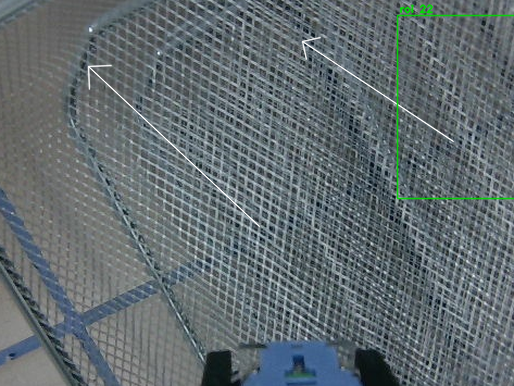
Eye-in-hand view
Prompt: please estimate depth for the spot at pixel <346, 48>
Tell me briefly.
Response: Estimated at 29.0 cm.

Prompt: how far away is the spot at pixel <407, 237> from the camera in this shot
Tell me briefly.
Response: 30.4 cm, roughly.

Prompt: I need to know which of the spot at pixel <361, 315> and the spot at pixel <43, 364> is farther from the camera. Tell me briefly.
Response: The spot at pixel <43, 364>, I'd say.

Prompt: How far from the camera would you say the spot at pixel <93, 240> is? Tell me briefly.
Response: Depth: 35.2 cm.

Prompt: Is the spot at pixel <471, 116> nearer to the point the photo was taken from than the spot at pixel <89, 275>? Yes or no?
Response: yes

